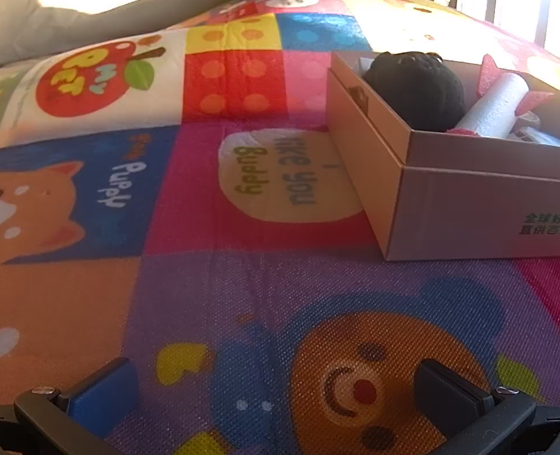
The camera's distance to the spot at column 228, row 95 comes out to 0.380 metres.
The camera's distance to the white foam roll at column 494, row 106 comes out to 0.232 metres.
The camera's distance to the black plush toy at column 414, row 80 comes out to 0.223 metres.
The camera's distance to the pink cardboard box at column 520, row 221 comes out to 0.192 metres.
